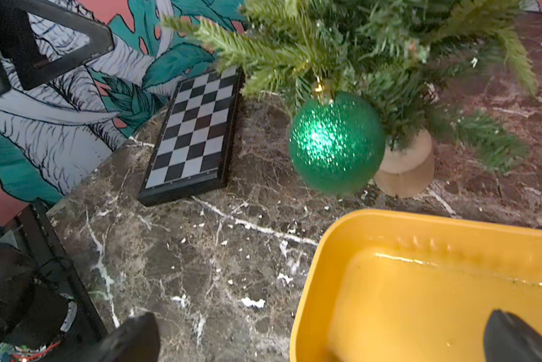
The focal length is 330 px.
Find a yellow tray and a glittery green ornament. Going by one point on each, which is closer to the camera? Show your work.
Yellow tray: at (410, 279), depth ≈ 33.6 cm
Glittery green ornament: at (337, 136), depth ≈ 17.5 cm
Compare the depths: 17.5 < 33.6
Closer: glittery green ornament
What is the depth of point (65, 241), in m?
0.543
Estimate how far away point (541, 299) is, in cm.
28.8
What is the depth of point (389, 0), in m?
0.185
